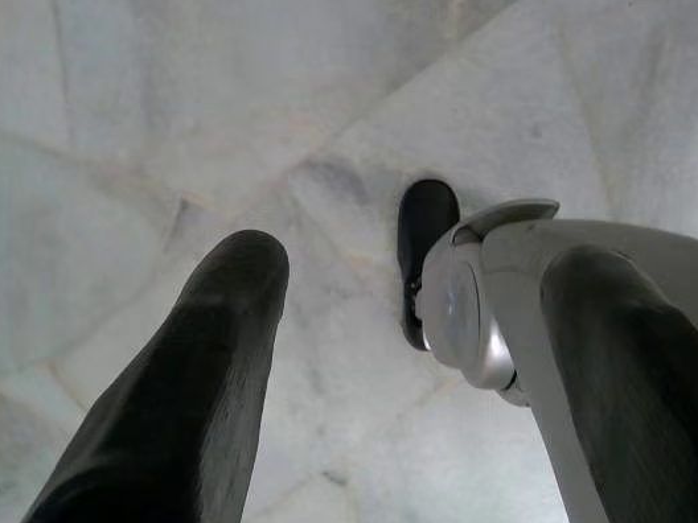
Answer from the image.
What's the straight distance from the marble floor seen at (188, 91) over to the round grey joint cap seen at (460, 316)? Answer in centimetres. It comes to 47.2 centimetres.
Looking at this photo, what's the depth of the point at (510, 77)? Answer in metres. I'd say 0.592 metres.
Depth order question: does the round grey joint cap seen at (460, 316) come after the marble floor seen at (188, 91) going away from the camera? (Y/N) N
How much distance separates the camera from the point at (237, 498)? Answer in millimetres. Looks like 77 millimetres.
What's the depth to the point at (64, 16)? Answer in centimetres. Depth: 63.9 centimetres.
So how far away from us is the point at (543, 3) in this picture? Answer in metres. Estimated at 0.580 metres.
